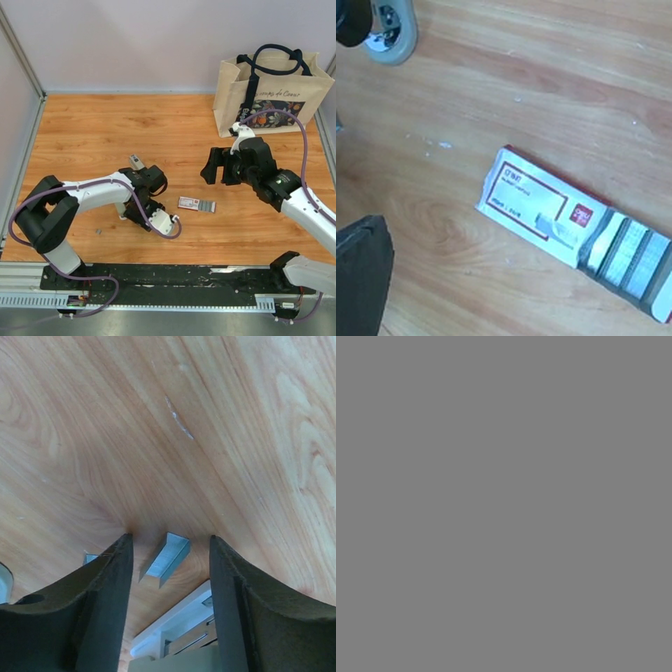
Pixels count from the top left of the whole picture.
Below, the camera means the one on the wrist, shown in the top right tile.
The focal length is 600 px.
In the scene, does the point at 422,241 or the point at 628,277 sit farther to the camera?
the point at 422,241

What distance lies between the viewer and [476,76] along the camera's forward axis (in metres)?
0.351

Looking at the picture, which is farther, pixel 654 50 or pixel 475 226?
pixel 475 226

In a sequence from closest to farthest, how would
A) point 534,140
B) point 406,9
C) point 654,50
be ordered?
point 654,50, point 534,140, point 406,9

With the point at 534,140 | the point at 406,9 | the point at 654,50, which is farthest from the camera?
the point at 406,9

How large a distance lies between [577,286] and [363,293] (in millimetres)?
209

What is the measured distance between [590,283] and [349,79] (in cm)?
20.2

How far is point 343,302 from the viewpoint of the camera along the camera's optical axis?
0.119 m

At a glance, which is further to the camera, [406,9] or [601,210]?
[406,9]

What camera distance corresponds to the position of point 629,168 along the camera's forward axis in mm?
310

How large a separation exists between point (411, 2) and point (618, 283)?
20.9cm

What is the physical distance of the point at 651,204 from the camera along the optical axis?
0.305 metres

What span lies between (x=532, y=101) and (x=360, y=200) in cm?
13.3

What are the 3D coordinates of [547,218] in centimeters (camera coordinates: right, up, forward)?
(2.4, -2.7, 31.7)

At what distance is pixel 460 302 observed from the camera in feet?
1.166

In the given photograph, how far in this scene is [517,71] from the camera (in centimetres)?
33.9

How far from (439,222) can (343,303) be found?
24.3cm

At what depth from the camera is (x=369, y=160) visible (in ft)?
1.262

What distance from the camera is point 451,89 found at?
14.09 inches

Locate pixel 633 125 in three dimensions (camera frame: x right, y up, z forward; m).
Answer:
(0.069, 0.022, 0.309)

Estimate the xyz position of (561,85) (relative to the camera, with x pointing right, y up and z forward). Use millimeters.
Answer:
(32, 45, 327)

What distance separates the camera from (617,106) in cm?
31.3
